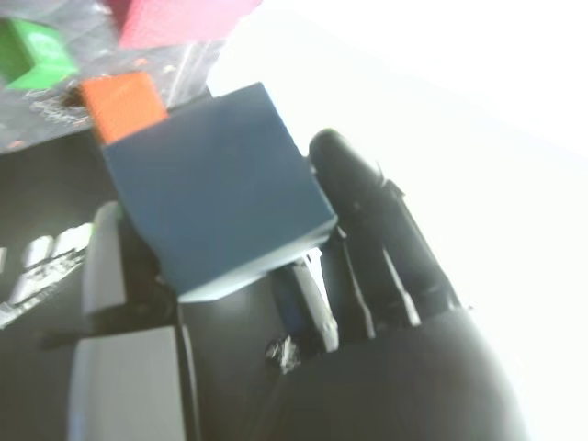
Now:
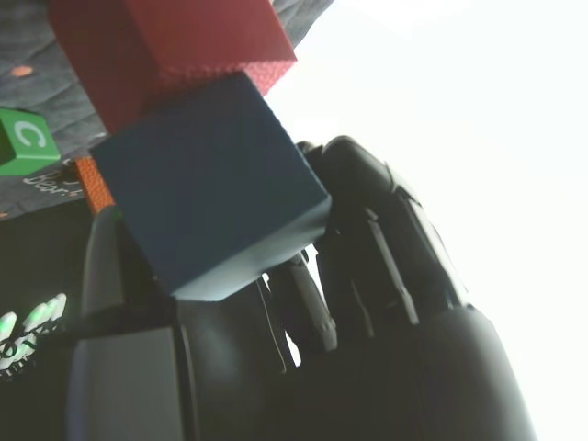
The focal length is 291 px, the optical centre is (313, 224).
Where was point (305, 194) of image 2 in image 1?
moved
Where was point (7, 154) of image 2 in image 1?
[27, 63]
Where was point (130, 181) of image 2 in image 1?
moved
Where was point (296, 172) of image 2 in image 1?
moved
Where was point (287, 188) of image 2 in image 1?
moved
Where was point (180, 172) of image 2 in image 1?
moved
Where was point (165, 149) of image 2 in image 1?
moved
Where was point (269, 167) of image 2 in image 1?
moved
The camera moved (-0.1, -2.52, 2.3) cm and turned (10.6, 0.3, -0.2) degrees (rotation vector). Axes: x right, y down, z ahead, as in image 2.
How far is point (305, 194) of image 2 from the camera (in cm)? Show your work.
Same point in image 1: it moved, so can't triangulate
Depth: about 8.9 cm
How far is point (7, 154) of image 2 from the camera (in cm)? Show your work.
Same point in image 1: (27, 63)
Lens distortion: too large to triangulate
Depth: about 14.4 cm
